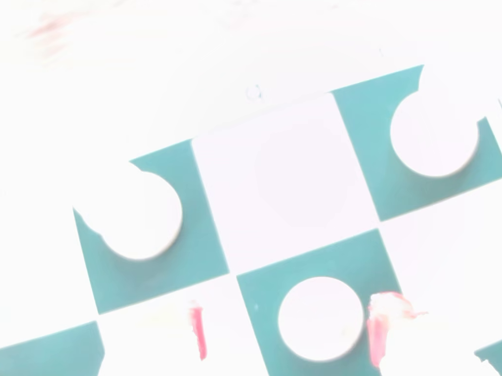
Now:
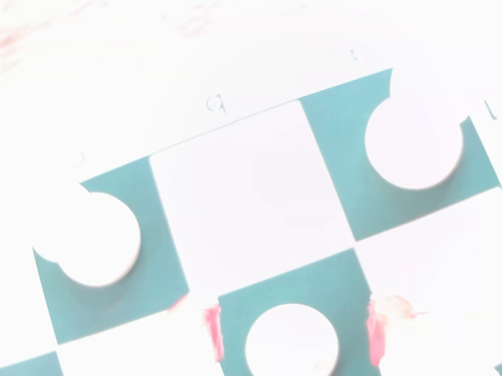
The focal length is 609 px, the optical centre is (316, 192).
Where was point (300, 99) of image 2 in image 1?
[333, 92]
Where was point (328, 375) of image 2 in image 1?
[353, 344]
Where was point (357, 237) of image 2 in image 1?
[381, 218]
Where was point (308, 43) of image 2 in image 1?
[339, 41]
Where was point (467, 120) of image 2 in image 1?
[483, 119]
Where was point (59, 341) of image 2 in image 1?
[100, 311]
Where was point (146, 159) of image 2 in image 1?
[188, 142]
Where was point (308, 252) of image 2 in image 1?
[337, 231]
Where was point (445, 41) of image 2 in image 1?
[463, 43]
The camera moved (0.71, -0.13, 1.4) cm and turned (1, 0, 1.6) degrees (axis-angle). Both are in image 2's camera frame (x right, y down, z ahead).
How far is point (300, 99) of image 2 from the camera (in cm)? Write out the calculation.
In image 1: (333, 92)
Lens distortion: small
Corrected for the turn = (333, 92) rotated by (-1, 0, -1.6) degrees = (330, 102)
Disparity in x = 330 - 300 = 30 px
Pixels from centre = 330 - 316 = 14 px
Depth = (focal length * move right - pixels from centre * move ahead) / disparity = (609 * 0.71 - 14 * 1.4) / 30 = (432.39 - 19.6) / 30 = 412.79 / 30 = 13.8 cm
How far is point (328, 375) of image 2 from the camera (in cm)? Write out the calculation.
In image 1: (353, 344)
Lens distortion: too large to triangulate
Estimated depth: about 12.6 cm
